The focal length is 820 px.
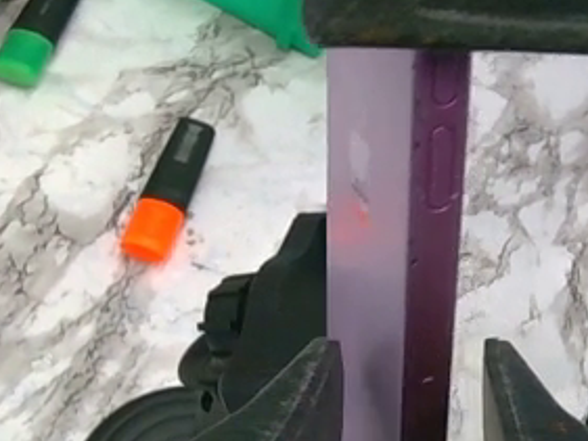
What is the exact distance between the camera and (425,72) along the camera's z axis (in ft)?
0.337

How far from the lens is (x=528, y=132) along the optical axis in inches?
24.56

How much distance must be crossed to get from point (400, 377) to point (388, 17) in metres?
0.054

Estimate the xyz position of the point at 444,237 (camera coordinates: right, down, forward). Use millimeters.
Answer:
(20, 2, 109)

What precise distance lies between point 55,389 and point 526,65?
1.458 feet

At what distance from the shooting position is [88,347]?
45.3cm

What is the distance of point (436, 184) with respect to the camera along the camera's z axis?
4.20 inches

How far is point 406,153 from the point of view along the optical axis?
0.352 feet

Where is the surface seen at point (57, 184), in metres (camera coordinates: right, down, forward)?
(-0.133, -0.020, 0.507)

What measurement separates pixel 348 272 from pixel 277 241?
14.10 inches

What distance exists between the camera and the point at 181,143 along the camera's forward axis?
0.525 m

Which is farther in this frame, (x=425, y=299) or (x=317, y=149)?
(x=317, y=149)

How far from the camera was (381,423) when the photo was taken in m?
0.137

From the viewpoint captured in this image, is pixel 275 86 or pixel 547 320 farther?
pixel 275 86

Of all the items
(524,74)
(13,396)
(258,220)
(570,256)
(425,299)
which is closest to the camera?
(425,299)

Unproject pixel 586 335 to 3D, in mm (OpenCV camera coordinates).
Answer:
(196, 77, 526)

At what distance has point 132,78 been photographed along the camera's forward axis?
566 millimetres

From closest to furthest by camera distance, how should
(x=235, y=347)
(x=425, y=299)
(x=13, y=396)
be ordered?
1. (x=425, y=299)
2. (x=235, y=347)
3. (x=13, y=396)

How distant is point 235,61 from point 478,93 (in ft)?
0.618

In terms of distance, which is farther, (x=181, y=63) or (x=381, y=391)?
(x=181, y=63)

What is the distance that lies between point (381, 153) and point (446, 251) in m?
0.022

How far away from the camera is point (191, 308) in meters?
0.479
